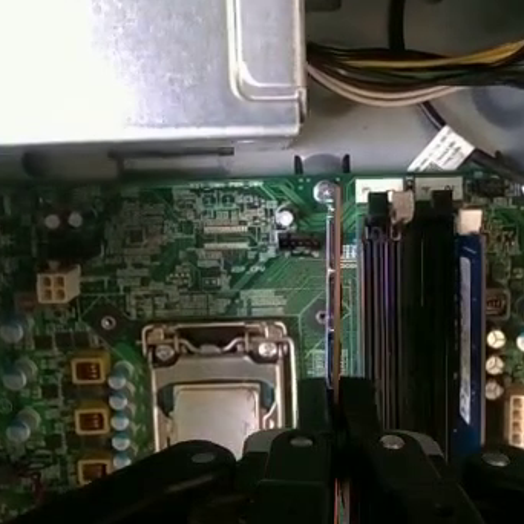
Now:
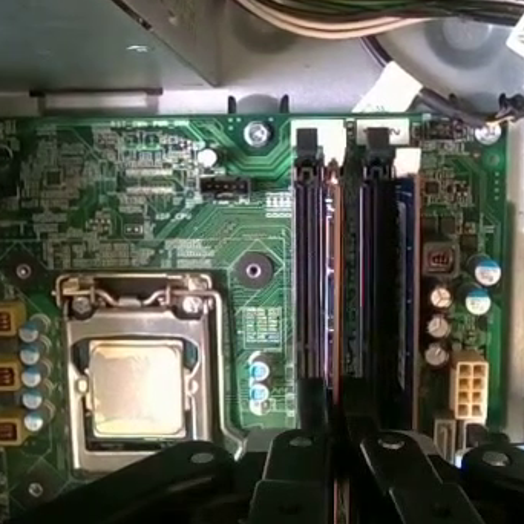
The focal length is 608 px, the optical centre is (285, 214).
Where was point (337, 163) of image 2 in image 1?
[404, 221]
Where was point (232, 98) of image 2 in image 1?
[297, 158]
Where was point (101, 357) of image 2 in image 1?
[185, 401]
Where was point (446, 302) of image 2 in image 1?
[501, 343]
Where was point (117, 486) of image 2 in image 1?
on the gripper
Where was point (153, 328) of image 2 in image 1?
[233, 372]
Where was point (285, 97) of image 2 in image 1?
[347, 156]
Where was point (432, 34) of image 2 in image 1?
[479, 97]
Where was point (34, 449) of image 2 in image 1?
hidden
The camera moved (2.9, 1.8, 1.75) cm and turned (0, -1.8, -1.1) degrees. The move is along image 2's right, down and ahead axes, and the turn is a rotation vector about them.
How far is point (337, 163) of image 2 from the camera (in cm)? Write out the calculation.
In image 1: (404, 221)
Lens distortion: small
With the camera's turn undone = (404, 221) rotated by (0, 1.8, 1.1) degrees = (424, 224)
Parallax in x = 424 - 337 = 87 px
Pixels from centre = 424 - 285 = 139 px
Depth = (focal length * move right - pixels from centre * move ahead) / parallax = (608 * 2.9 - 139 * 1.75) / 87 = (1763.2 - 243.25) / 87 = 1519.95 / 87 = 17.5 cm
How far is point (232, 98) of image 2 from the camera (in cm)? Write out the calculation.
In image 1: (297, 158)
Lens distortion: small
With the camera's turn undone = (297, 158) rotated by (0, 1.8, 1.1) degrees = (317, 158)
Parallax in x = 317 - 232 = 85 px
Pixels from centre = 317 - 285 = 32 px
Depth = (focal length * move right - pixels from centre * move ahead) / parallax = (608 * 2.9 - 32 * 1.75) / 85 = (1763.2 - 56) / 85 = 1707.2 / 85 = 20.1 cm
